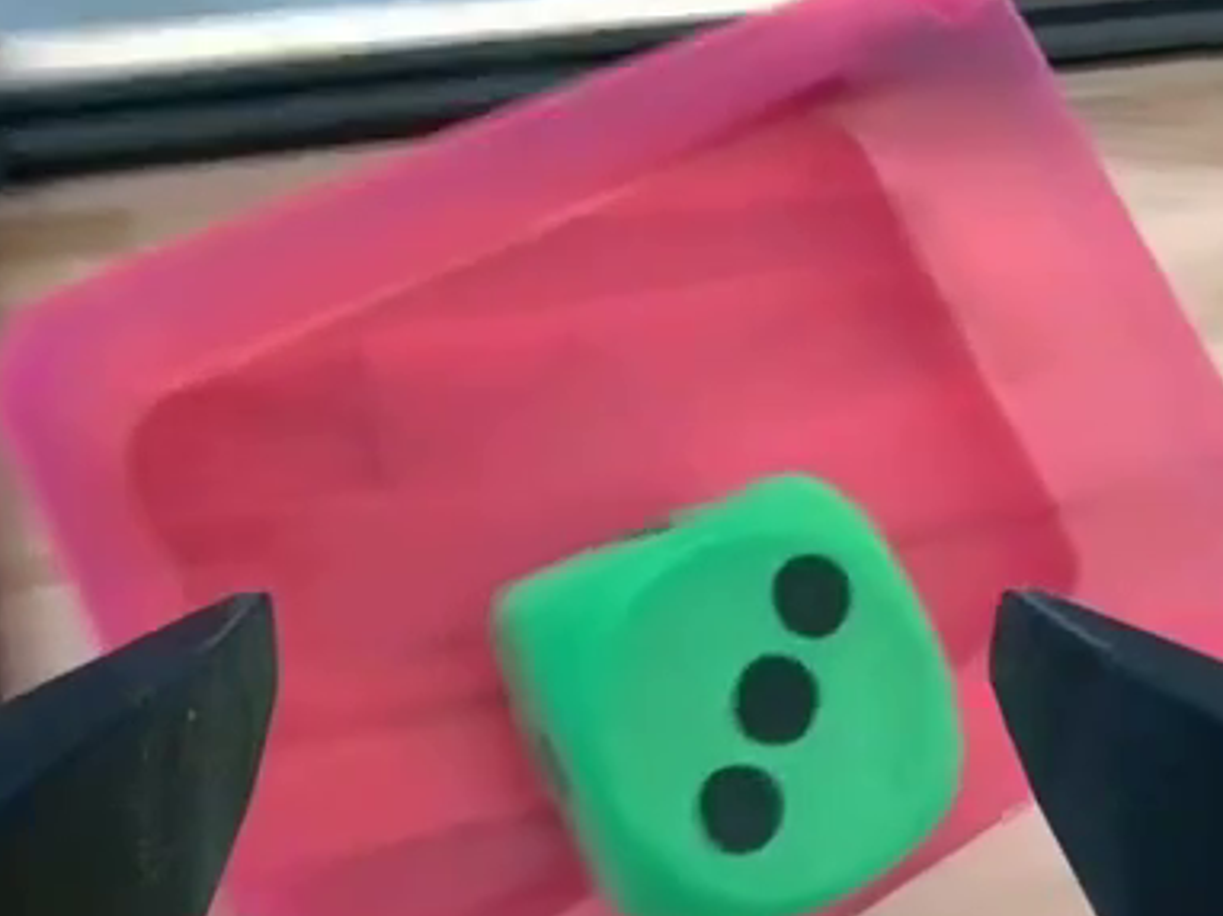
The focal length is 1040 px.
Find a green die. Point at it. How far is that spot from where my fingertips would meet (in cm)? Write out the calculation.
Where the fingertips would meet: at (645, 630), depth ≈ 11.0 cm
Green die: at (721, 658), depth ≈ 20.0 cm
Ahead = object depth − fingertip depth = 20.0 − 11.0 = 9.0 cm
Right of the fingertips ≈ 2.3 cm
Down from the fingertips ≈ 2.1 cm
Total distance = √(ahead² + right² + down²) = √(9.0² + 2.3² + 2.1²) = 9.5 cm
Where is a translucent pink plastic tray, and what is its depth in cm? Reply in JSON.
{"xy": [773, 257], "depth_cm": 30.7}
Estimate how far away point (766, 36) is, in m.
0.256
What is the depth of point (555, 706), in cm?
20.3
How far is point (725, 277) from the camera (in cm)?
30.3
